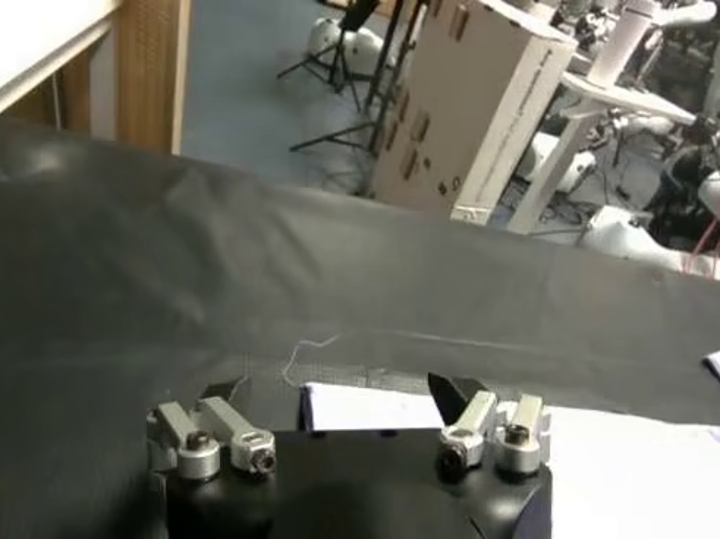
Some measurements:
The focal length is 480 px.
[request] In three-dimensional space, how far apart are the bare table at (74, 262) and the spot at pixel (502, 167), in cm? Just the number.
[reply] 109.6
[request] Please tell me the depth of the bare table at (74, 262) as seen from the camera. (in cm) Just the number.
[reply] 26.9
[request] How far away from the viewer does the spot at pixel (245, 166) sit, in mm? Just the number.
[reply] 2048
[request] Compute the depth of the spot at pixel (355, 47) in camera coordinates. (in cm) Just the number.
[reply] 330.4
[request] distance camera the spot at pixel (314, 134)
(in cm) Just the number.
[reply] 251.7
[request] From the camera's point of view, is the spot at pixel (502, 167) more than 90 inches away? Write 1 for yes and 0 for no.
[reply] 0
